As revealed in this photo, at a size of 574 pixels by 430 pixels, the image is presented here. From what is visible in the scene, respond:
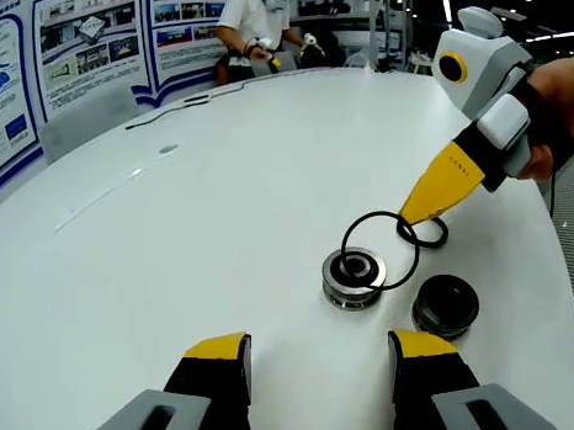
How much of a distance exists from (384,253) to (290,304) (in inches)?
3.32

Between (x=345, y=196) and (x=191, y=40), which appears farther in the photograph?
(x=191, y=40)

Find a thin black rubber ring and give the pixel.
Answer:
(344, 242)

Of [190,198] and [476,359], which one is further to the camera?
[190,198]

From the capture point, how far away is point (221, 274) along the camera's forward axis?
193 millimetres

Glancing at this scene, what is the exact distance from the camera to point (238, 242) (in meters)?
0.221

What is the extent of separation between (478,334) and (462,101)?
17.9 centimetres

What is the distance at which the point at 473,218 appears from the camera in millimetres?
209

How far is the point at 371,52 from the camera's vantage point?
1928 mm

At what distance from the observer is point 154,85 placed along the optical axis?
1866 mm

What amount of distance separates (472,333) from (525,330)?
46 millimetres

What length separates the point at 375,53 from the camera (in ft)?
6.318

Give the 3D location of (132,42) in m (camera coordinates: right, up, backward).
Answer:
(-1.302, 1.370, -1.495)

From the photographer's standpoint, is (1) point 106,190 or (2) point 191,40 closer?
(1) point 106,190

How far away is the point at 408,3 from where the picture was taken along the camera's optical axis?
7.736ft

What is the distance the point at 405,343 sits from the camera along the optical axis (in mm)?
86

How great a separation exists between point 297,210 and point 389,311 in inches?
5.20

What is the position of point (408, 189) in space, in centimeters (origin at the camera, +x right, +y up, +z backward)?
(13.1, 2.8, -26.1)
